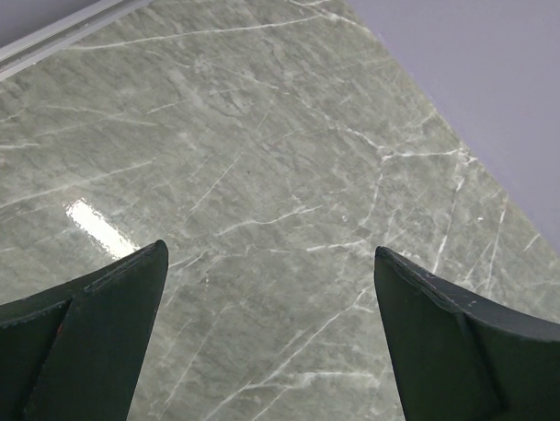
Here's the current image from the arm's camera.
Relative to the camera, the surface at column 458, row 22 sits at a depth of 47 centimeters.
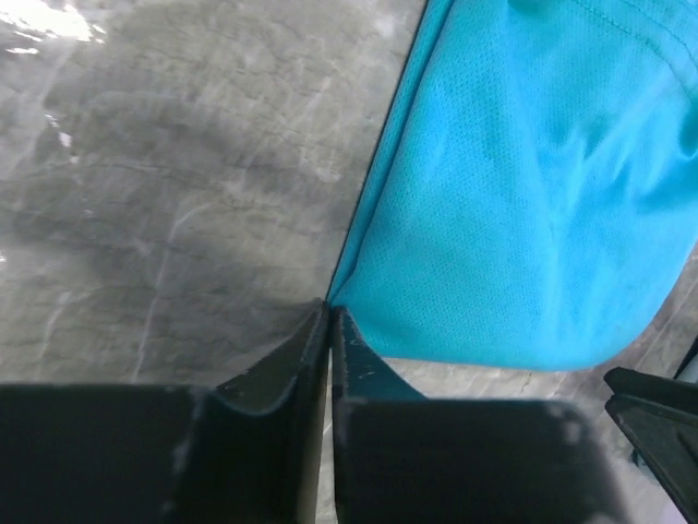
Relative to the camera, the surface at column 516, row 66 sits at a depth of 16 centimeters.
